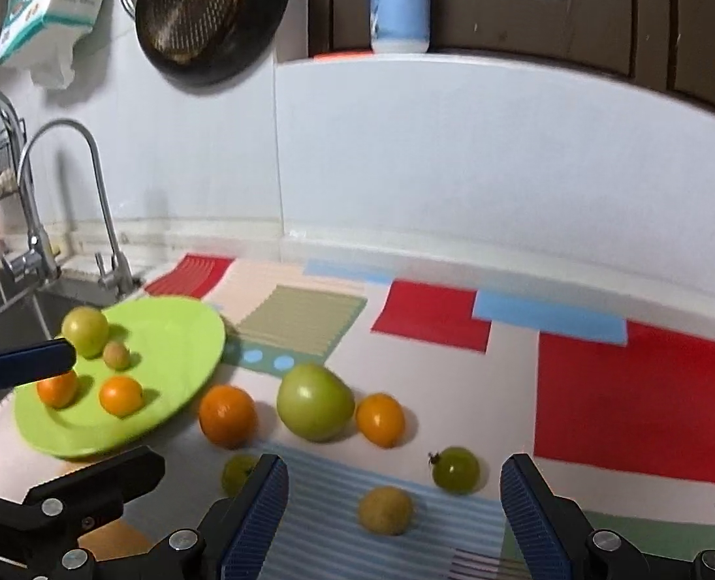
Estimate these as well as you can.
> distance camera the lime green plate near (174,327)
About 372 mm
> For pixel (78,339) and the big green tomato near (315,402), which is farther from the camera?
Pixel (78,339)
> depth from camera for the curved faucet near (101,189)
About 437 mm
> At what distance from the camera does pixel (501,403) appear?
About 278 mm
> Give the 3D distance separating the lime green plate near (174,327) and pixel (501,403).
About 310 mm
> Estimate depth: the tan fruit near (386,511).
About 181 mm
